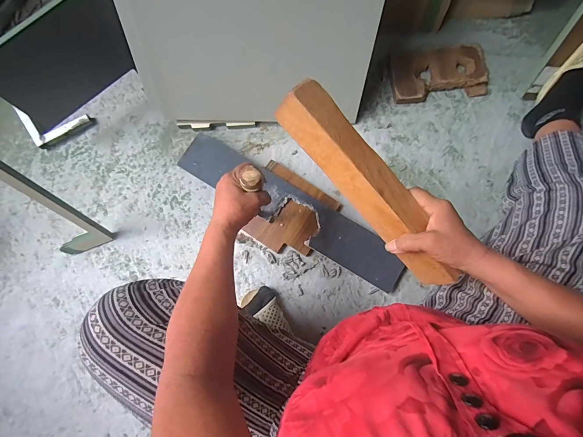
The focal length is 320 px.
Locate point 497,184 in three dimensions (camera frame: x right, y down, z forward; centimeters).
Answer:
(46.2, -7.5, 70.7)

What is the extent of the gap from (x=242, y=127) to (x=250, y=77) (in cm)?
11.3

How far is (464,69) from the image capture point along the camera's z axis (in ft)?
2.461

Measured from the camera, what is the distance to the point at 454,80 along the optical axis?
74.5cm

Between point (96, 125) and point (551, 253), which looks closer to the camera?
point (551, 253)

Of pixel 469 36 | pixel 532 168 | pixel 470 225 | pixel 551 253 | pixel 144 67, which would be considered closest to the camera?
pixel 551 253

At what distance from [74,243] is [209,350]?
22.09 inches

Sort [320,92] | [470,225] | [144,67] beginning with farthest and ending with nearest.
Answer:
[470,225]
[144,67]
[320,92]

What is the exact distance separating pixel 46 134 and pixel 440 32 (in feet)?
3.184

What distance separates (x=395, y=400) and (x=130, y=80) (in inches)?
33.89

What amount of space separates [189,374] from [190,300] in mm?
82

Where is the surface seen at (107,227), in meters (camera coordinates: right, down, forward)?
(-0.415, 0.020, 0.711)

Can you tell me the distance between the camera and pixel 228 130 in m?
0.748

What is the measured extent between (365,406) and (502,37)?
92.9 cm

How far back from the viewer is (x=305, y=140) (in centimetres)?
38.5

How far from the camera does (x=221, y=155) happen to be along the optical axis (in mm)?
707

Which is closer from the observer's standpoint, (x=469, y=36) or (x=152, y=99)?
(x=152, y=99)

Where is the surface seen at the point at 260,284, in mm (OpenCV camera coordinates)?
(-66, 143, 680)

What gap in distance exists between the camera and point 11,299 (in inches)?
26.98

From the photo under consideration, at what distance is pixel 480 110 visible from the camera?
2.450 feet

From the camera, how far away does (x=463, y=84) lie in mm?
747

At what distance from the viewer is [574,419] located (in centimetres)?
18.2

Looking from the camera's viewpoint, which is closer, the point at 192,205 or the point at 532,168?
the point at 532,168
